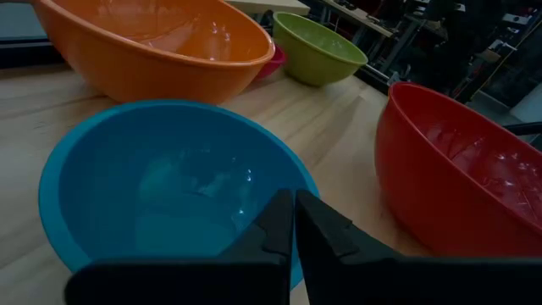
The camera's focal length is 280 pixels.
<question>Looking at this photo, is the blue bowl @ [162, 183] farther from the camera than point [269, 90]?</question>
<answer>no</answer>
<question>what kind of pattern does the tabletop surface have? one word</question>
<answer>woodgrain</answer>
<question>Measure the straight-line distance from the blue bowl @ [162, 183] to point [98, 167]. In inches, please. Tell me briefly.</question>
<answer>As the crow flies, the blue bowl @ [162, 183] to point [98, 167] is 2.0 in.</answer>
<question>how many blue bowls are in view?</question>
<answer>just one</answer>
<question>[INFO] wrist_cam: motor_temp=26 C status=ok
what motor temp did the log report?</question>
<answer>26 C</answer>
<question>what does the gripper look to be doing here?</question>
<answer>It looks to be handling or sorting colored bowls on a table.</answer>
